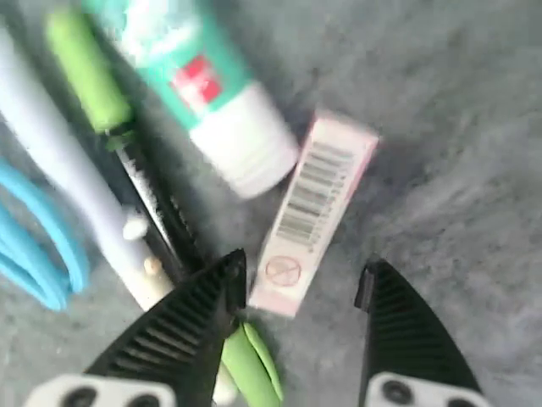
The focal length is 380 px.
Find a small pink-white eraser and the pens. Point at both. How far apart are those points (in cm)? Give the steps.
Small pink-white eraser: at (316, 207), depth ≈ 10.0 cm
Pens: at (152, 212), depth ≈ 11.0 cm
Offset across the image ≈ 4.6 cm
Depth offset = 11.0 - 10.0 = 1.0 cm
Straight-line distance = sqrt(offset across the image^2 + depth offset^2) = sqrt(4.6^2 + 1.0^2) = 4.7 cm
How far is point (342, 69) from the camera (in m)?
0.098
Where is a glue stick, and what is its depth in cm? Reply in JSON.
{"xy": [199, 80], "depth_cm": 8.4}
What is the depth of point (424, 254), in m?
0.121
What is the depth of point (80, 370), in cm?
15.3
